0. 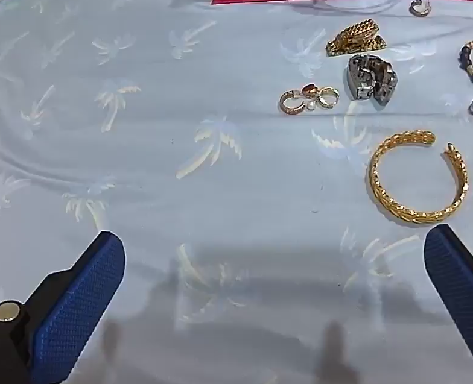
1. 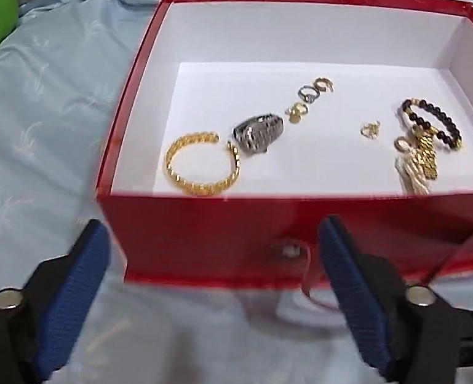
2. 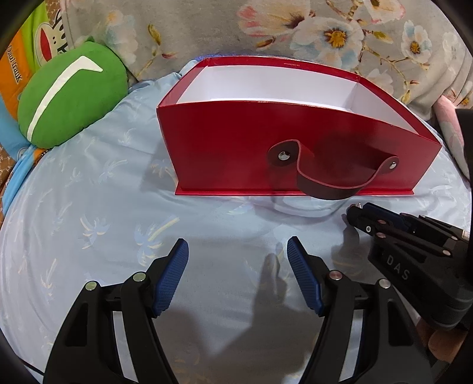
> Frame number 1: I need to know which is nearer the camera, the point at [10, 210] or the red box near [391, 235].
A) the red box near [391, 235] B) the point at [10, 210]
A)
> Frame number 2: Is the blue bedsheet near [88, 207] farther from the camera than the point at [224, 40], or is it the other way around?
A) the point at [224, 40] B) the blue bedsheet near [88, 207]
A)
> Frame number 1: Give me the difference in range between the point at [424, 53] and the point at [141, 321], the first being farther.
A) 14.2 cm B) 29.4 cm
A)
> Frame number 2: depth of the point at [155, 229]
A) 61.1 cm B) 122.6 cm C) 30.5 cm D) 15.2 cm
D)
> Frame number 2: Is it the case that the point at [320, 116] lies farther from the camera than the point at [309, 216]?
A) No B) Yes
A)
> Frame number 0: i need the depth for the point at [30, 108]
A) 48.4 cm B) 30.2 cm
B)
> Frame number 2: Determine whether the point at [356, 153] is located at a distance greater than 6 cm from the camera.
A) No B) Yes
B)
